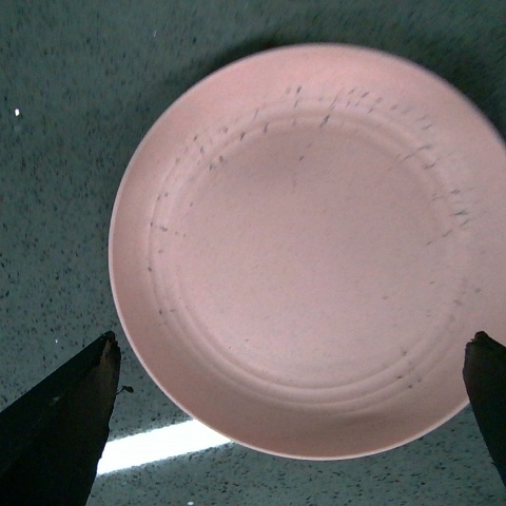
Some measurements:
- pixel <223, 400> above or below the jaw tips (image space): Below.
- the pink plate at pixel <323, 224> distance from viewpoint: 24.1 centimeters.
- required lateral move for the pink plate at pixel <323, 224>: Right.
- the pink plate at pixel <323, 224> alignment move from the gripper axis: Right: 3.2 centimeters, down: 3.4 centimeters.
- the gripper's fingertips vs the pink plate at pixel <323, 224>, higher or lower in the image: Lower.
